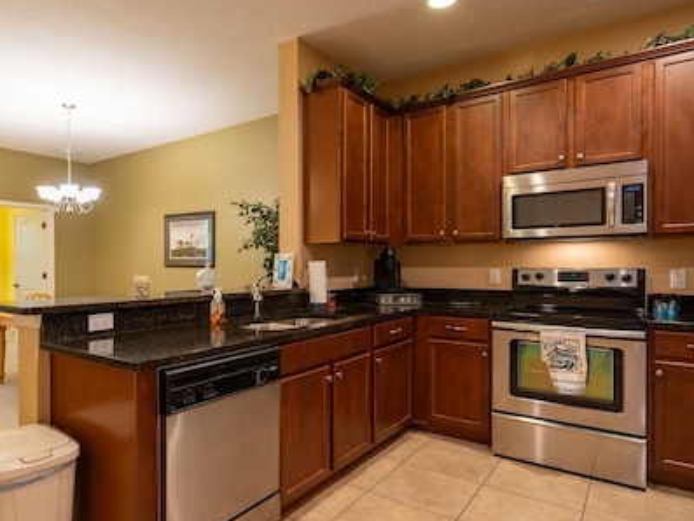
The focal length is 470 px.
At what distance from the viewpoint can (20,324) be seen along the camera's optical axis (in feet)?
6.09

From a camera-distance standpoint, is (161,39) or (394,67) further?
(394,67)

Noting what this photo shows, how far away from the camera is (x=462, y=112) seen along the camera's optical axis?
3.83 m

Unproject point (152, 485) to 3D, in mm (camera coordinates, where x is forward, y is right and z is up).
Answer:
(1512, -684, -791)

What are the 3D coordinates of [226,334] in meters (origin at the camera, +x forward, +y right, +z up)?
(2.19, -0.59, -0.36)

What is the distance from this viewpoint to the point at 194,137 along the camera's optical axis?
6.11 metres

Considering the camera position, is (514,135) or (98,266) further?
(98,266)

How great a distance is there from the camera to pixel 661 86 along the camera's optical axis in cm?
323

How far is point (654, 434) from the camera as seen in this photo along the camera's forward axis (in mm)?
2881

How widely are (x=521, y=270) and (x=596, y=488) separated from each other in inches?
59.0

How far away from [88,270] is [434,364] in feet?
20.4

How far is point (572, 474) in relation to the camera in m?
3.00

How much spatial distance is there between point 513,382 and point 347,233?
1482mm

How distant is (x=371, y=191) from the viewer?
371 centimetres

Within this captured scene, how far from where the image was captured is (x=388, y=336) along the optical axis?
3.19 metres

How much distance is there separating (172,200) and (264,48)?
3.22 meters

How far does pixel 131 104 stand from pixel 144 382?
13.8 feet

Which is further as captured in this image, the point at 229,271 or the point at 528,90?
the point at 229,271

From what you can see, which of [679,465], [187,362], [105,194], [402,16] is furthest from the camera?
[105,194]

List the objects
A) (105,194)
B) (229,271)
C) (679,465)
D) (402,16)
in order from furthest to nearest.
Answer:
(105,194), (229,271), (402,16), (679,465)

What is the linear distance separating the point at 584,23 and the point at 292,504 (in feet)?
12.1

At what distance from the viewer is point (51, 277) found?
658cm

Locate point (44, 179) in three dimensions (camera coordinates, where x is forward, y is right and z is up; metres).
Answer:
(6.68, -4.63, 1.25)
